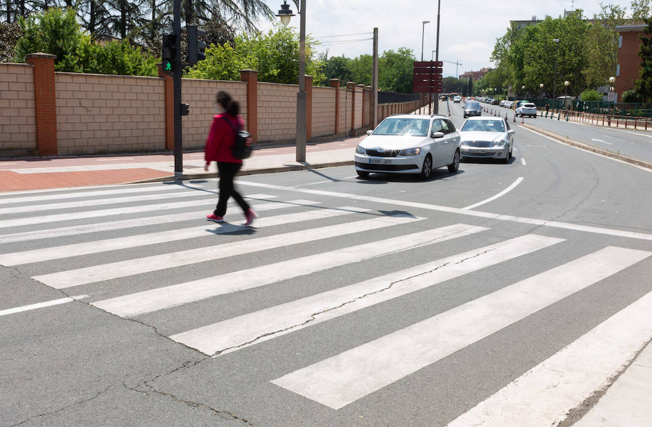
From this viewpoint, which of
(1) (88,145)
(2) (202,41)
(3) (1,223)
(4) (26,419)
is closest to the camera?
(4) (26,419)

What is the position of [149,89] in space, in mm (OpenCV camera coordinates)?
(-5855, -4092, 20467)

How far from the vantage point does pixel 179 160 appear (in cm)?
1510

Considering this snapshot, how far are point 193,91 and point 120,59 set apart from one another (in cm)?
495

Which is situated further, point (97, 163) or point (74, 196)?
point (97, 163)

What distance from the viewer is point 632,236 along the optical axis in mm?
9388

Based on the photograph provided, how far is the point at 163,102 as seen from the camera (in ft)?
68.9

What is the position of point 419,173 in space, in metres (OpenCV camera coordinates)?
(2.29, -1.00, 15.50)

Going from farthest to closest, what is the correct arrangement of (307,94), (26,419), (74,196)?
(307,94)
(74,196)
(26,419)

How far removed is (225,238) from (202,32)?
8.92 metres

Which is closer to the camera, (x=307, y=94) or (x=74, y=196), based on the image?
(x=74, y=196)

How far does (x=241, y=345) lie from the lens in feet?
15.2

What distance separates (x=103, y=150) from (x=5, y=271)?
13839 mm

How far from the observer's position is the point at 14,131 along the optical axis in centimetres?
1707

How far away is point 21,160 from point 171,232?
1071 cm

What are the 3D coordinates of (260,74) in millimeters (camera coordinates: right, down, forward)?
(-3399, -7169, 32077)

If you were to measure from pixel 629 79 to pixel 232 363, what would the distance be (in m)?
86.3

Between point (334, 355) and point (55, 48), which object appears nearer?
point (334, 355)

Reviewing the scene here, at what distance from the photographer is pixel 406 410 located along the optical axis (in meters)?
3.78

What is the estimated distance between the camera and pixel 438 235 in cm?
894

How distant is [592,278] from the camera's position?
22.7ft

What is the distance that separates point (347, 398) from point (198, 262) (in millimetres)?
3432

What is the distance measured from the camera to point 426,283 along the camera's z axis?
6.45m
